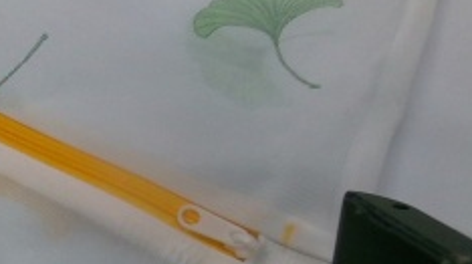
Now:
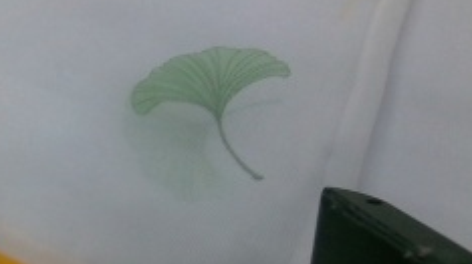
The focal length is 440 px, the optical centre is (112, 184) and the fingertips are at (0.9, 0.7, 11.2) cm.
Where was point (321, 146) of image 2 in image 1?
[374, 60]
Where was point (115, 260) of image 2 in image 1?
[181, 154]
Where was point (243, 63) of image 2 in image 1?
out of view
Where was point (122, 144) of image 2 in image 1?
[185, 59]
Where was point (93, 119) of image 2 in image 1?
[158, 39]
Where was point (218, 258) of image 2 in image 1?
[278, 153]
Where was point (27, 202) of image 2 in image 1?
[98, 104]
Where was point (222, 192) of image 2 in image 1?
[281, 99]
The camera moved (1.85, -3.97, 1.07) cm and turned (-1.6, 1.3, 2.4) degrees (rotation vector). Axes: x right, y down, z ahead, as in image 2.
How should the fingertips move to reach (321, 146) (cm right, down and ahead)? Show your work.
In image 1: (374, 60)
Lens distortion: small
Corrected for the turn = (374, 60) rotated by (1.6, -1.3, -2.4) degrees = (357, 38)
Parallax in y = 38 - 146 = -108 px
Pixels from centre = 38 - 184 = -146 px
Depth = (focal length * move down - pixels from centre * move ahead) / parallax = (440 * (-3.97) - (-146) * 1.07) / (-108) = (-1746.8 - (-156.22)) / (-108) = -1590.58 / (-108) = 14.7 cm
Right of the camera = (x - centre x) * depth / focal length = (321 - 112) * 14.7 / 440 = 7.0 cm
Down from the camera = (y - centre y) * depth / focal length = (146 - 184) * 14.7 / 440 = -1.3 cm
Offset = (right, down, depth) - fingertips = (7.0, -1.3, 14.7) - (0.9, 0.7, 11.2) = (6.1, -2.0, 3.5) cm
Between the fingers? no
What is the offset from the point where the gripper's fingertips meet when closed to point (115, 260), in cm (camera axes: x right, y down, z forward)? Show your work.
In image 1: (181, 154)
Lens distortion: small
Corrected for the turn = (181, 154) rotated by (1.6, -1.3, -2.4) degrees = (169, 139)
Parallax in y = 139 - 260 = -121 px
Pixels from centre = 139 - 184 = -45 px
Depth = (focal length * move down - pixels from centre * move ahead) / parallax = (440 * (-3.97) - (-45) * 1.07) / (-121) = (-1746.8 - (-48.15)) / (-121) = -1698.65 / (-121) = 14.0 cm
Right of the camera = (x - centre x) * depth / focal length = (115 - 112) * 14.0 / 440 = 0.1 cm
Down from the camera = (y - centre y) * depth / focal length = (260 - 184) * 14.0 / 440 = 2.4 cm
Offset = (right, down, depth) - fingertips = (0.1, 2.4, 14.0) - (0.9, 0.7, 11.2) = (-0.8, 1.7, 2.8) cm
Between the fingers? no
